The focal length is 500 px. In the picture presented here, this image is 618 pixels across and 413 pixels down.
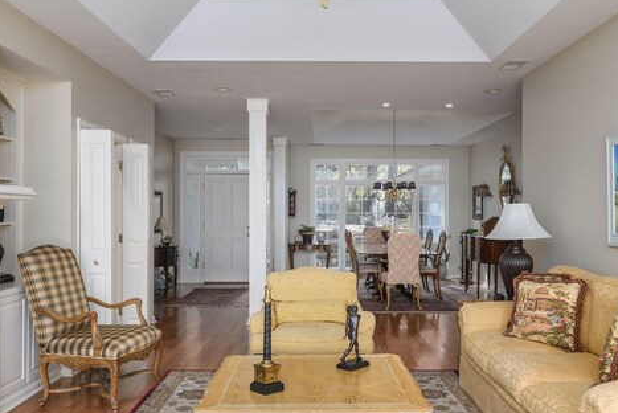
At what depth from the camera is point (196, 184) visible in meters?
9.16

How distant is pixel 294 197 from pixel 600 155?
6523mm

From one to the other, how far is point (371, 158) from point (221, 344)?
584cm

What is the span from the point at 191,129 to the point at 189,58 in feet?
12.2

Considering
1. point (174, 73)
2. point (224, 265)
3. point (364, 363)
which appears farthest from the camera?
point (224, 265)

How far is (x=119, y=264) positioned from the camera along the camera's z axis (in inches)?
181

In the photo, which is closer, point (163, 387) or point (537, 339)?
point (537, 339)

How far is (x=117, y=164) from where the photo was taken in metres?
4.54

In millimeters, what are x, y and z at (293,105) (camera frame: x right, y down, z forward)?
(-190, -1219, 6076)

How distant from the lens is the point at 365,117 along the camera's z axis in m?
8.29

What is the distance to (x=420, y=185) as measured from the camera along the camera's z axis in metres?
9.83

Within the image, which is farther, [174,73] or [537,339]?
[174,73]

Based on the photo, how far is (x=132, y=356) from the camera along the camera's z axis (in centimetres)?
342

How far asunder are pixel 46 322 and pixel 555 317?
329 cm

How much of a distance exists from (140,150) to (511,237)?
3.40m

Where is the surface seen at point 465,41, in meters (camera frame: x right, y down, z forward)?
(1.30, -1.37, 4.18)

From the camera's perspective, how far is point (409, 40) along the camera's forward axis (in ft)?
13.8

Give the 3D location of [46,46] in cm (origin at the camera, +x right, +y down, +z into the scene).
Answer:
(-188, -114, 364)

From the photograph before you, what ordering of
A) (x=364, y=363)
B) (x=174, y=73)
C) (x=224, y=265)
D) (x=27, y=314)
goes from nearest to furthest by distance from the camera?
(x=364, y=363) → (x=27, y=314) → (x=174, y=73) → (x=224, y=265)

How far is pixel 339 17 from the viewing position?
4.15 m

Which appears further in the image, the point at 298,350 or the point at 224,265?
the point at 224,265

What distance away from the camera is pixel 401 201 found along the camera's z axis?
9782mm

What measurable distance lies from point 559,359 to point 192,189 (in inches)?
290
